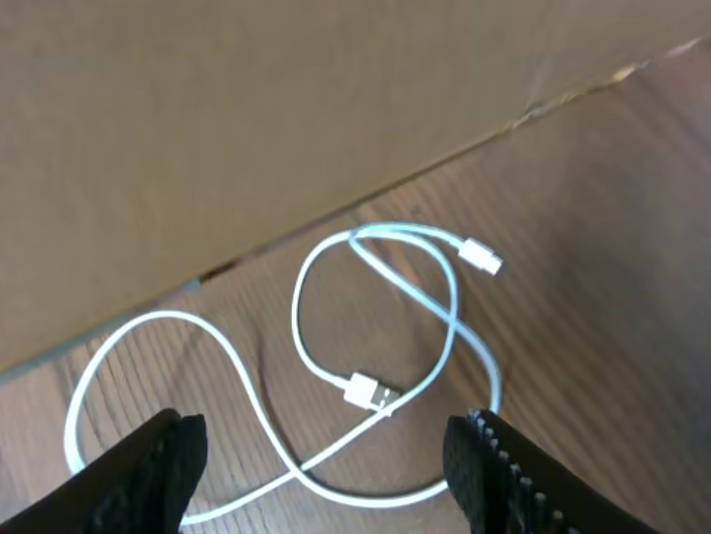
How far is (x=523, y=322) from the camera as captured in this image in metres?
0.270

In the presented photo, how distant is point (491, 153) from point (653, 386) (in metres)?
0.161

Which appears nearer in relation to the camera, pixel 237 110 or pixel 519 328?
pixel 237 110

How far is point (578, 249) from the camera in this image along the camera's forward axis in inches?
11.31

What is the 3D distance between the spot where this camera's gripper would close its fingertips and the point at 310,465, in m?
0.159

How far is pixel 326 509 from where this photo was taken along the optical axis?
23.3cm

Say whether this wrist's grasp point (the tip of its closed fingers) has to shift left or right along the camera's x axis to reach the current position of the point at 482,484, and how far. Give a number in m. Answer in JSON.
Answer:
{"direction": "right", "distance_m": 0.030}

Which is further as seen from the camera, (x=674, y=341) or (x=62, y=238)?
(x=674, y=341)

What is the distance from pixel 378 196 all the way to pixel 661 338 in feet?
0.571

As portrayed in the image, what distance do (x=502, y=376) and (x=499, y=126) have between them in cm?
15.7

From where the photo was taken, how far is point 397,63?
21.8 centimetres

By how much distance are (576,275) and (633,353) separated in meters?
0.050

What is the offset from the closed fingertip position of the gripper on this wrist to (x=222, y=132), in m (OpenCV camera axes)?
(-0.049, -0.090, 0.103)

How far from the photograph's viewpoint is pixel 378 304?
0.275 metres

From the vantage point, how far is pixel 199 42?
0.526ft

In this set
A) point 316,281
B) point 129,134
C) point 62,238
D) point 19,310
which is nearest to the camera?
point 129,134

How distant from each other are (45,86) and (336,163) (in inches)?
5.56

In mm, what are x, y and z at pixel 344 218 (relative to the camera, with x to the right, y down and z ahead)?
(-7, -29, 295)

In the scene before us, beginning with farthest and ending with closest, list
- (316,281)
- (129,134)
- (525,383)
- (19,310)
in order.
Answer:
(316,281) → (525,383) → (19,310) → (129,134)

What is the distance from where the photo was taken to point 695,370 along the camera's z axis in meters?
0.259

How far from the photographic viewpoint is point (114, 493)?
0.066 meters

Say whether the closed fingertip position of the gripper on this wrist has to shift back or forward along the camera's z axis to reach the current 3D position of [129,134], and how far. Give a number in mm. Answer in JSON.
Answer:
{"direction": "forward", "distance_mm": 80}

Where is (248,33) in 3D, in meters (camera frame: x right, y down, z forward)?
(-0.038, -0.082, 0.167)

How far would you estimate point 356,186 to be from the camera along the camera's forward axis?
11.20 inches

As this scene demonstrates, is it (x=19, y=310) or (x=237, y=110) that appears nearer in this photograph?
(x=237, y=110)

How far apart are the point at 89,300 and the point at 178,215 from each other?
74 millimetres

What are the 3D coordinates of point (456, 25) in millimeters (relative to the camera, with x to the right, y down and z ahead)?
(45, -108, 218)
